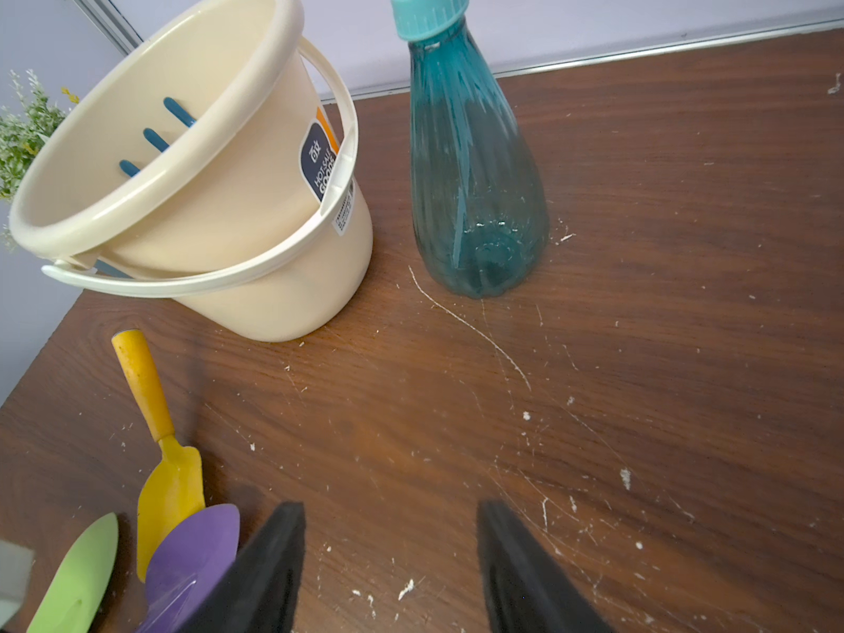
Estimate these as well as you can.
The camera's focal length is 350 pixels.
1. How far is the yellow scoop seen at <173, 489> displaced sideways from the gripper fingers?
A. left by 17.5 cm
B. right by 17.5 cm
A. left by 17.5 cm
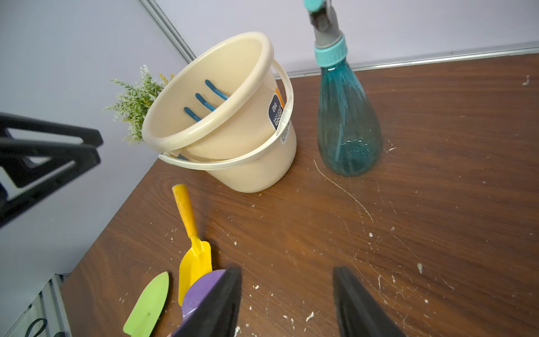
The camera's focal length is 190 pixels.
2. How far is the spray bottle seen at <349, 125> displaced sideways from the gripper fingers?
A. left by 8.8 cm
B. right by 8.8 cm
B. right by 8.8 cm
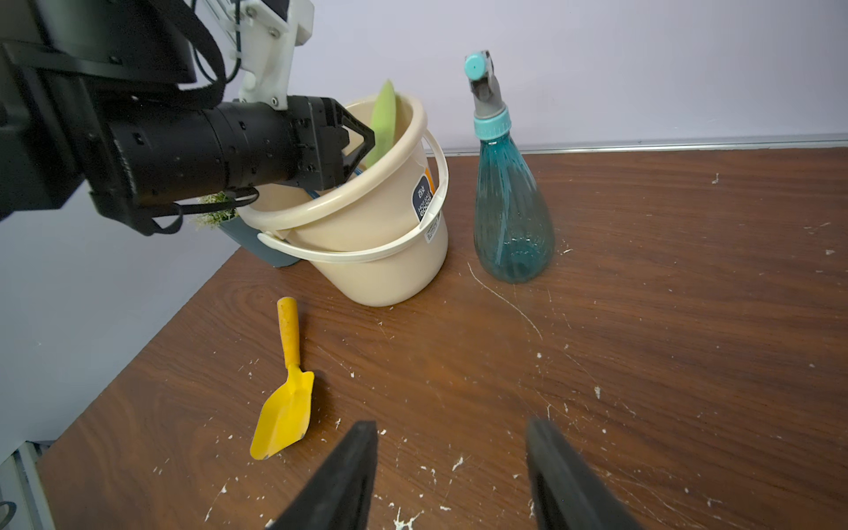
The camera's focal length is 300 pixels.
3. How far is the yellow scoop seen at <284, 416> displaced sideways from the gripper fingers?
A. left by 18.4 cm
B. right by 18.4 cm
A. left by 18.4 cm
